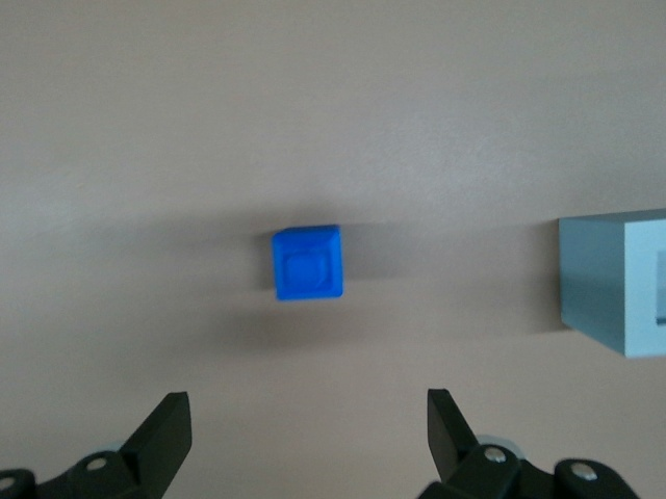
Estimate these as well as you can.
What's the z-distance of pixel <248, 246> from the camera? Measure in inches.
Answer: Depth: 13.4 inches.
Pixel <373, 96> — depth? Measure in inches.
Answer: 12.8 inches from the camera.
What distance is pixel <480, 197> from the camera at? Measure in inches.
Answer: Estimated at 13.1 inches.
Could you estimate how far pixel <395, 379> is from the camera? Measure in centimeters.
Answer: Maybe 35.1 centimeters.
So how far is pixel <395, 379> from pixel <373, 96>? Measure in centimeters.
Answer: Roughly 24.2 centimeters in a straight line.
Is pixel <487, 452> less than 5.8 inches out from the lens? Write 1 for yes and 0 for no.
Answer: 1
